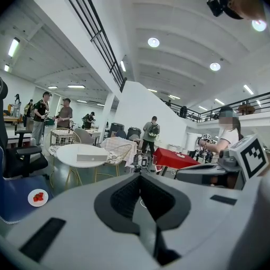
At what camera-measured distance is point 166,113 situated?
156.51 inches

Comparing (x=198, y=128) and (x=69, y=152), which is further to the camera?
(x=198, y=128)

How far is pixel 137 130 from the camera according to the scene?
3.42 meters

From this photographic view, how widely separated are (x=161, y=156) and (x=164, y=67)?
633.6cm

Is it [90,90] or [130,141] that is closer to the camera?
[130,141]

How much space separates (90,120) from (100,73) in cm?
278.7

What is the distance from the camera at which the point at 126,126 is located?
4.17 meters

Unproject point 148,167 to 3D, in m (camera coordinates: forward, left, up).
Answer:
(2.307, -0.386, -0.976)

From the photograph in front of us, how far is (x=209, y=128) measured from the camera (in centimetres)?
410.8

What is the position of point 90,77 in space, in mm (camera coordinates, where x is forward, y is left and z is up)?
(2622, 1852, 2350)

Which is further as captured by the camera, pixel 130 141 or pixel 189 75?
pixel 189 75

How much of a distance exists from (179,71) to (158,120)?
4202 mm

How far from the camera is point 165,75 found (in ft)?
16.83

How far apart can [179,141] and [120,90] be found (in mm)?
4421

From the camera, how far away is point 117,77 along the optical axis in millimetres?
3511

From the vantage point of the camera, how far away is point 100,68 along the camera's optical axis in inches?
77.02

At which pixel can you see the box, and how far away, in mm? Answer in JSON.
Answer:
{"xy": [91, 157], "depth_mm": 574}

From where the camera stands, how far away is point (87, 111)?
6025 mm
